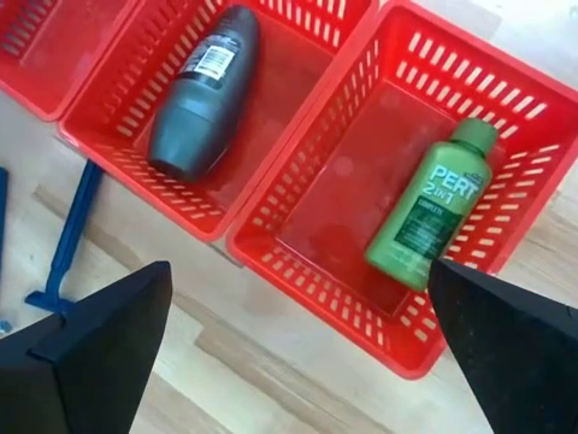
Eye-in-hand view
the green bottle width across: 3.5 centimeters
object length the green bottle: 9.9 centimeters
